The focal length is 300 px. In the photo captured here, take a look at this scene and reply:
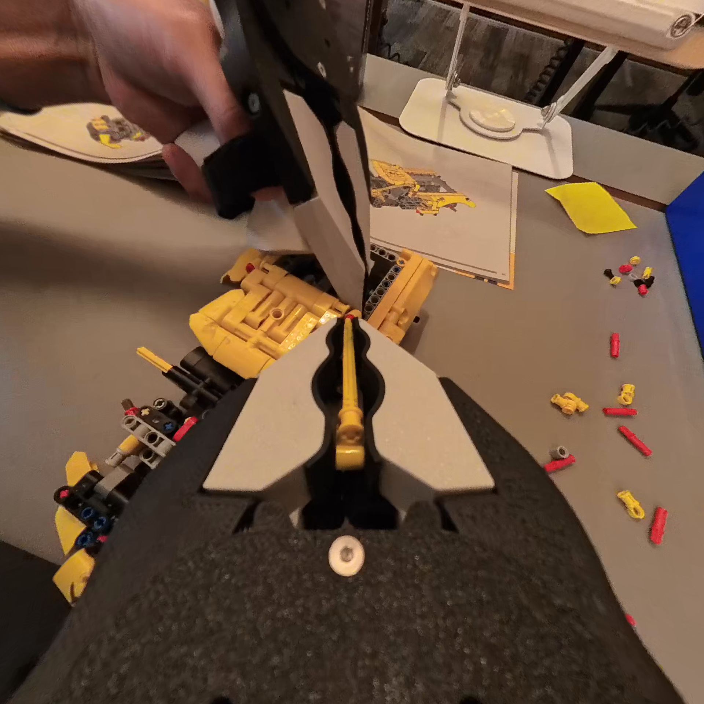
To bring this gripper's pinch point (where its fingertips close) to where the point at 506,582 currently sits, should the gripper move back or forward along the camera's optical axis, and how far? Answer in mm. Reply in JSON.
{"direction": "back", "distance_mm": 106}

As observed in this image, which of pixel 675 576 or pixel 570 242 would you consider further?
pixel 570 242

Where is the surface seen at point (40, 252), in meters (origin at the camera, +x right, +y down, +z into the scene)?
(-0.243, -0.077, 0.230)

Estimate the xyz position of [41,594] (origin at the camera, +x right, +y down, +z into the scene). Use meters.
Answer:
(-0.139, 0.109, 0.133)

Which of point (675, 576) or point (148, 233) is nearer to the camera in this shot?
point (675, 576)

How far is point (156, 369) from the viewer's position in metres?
0.199

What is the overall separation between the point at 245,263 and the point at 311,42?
10.6 cm

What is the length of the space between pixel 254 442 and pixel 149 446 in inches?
3.96

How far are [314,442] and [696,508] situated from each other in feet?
0.920

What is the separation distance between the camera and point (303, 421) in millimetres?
80

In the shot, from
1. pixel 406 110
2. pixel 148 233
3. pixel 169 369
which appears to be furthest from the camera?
pixel 406 110

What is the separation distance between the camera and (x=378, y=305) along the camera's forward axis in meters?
0.183

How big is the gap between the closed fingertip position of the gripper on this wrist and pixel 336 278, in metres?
0.024

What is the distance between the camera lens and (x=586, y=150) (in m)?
0.402

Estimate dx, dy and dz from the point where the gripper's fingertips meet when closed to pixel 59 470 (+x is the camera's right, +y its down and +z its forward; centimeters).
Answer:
(-16.4, 8.2, 1.4)

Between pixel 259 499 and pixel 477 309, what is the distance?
0.240m

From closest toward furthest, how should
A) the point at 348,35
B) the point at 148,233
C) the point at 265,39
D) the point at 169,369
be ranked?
1. the point at 265,39
2. the point at 169,369
3. the point at 148,233
4. the point at 348,35

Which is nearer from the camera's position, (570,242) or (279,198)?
(279,198)

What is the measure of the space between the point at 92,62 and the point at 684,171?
649 millimetres

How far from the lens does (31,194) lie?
0.255m

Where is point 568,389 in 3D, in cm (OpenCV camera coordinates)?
(16.7, 2.9, 22.8)

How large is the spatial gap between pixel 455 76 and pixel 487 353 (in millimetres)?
402

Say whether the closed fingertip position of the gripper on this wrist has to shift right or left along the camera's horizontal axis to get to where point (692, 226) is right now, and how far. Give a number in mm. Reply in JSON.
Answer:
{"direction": "right", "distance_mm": 357}

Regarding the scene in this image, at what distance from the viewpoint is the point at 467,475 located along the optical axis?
6.6 centimetres

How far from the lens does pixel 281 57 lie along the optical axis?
0.121 meters

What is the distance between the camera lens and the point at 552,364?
23.7 centimetres

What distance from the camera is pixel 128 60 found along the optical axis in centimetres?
13.9
